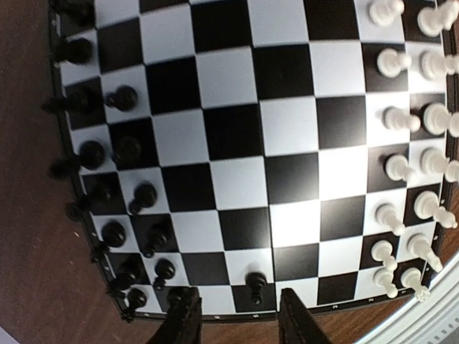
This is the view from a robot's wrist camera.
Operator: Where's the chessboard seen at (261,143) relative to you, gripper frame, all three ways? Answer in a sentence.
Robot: Getting the fingertips onto the chessboard requires moving 11mm right, 34mm up and 80mm forward.
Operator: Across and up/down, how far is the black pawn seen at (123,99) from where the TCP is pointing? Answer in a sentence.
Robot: To aim the arm at the black pawn seen at (123,99), jog it 70mm left and 61mm up.
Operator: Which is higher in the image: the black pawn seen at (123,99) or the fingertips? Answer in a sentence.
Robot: In the image, the black pawn seen at (123,99) appears higher than the fingertips.
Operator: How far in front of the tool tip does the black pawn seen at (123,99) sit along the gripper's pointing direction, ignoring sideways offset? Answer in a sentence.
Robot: Measured along the approach axis, the fingertips are short of the black pawn seen at (123,99) by 83mm.
